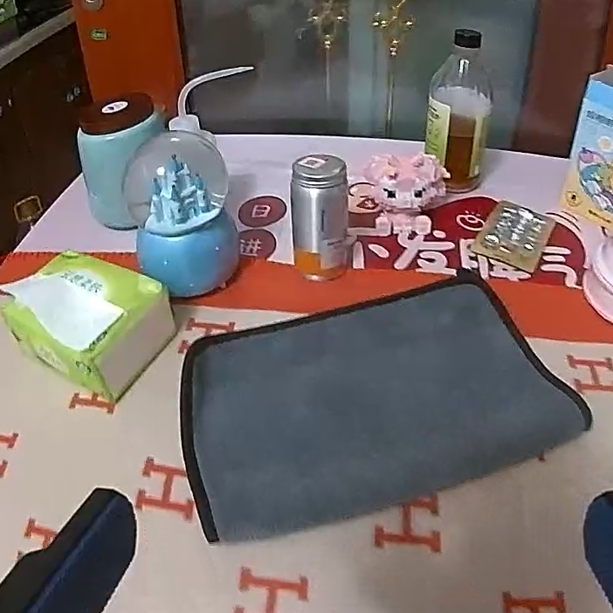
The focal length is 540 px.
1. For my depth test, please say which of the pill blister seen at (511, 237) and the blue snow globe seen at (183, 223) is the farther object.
pill blister
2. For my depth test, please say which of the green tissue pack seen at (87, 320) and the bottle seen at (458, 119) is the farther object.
bottle
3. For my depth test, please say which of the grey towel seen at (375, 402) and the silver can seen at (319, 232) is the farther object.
silver can
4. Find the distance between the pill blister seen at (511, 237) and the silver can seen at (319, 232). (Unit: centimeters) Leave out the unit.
22.3
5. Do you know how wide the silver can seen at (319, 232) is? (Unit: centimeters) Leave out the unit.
5.3
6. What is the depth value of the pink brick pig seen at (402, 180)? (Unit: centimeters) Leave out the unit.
53.2
